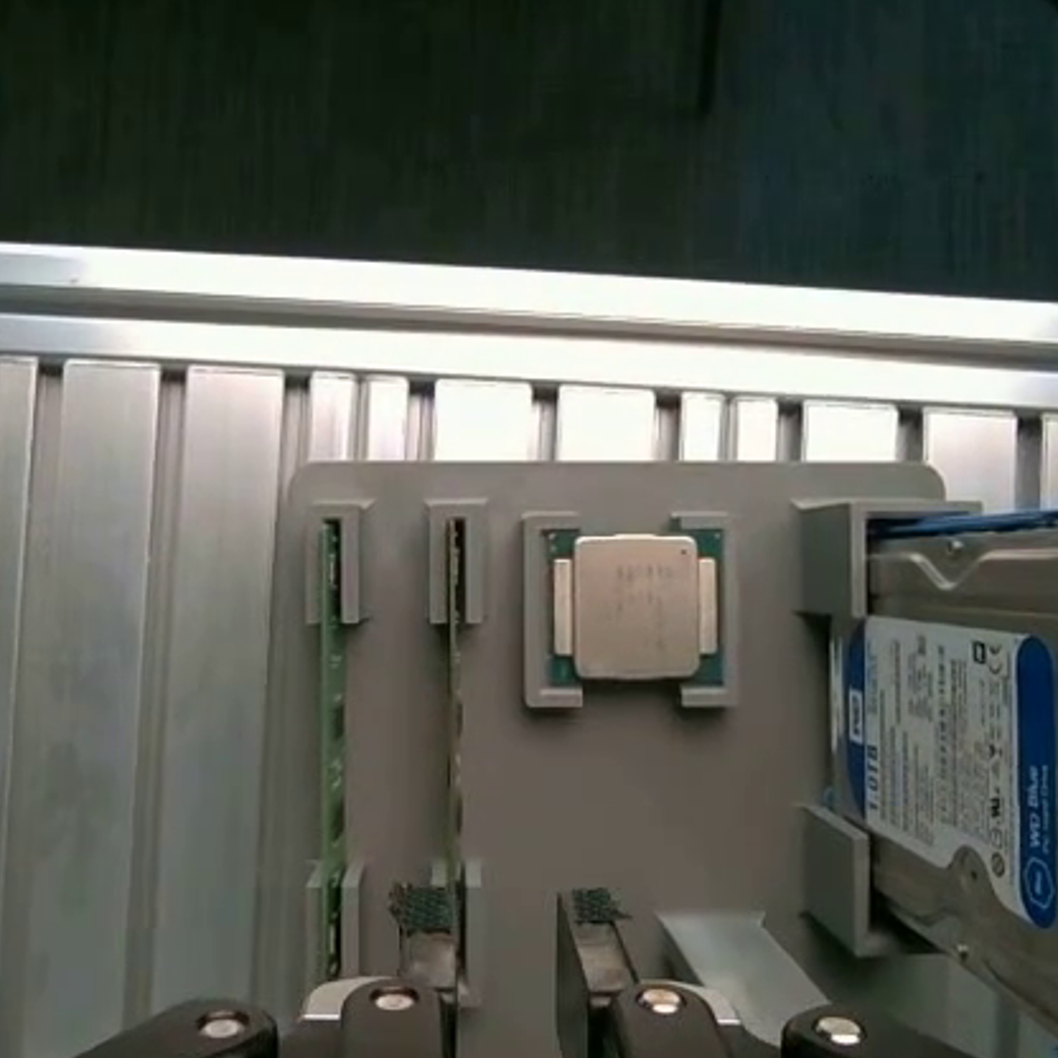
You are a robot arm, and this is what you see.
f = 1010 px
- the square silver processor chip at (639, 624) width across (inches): 1.5
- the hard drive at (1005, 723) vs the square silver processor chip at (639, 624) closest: hard drive
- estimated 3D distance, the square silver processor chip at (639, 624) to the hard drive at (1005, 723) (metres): 0.108
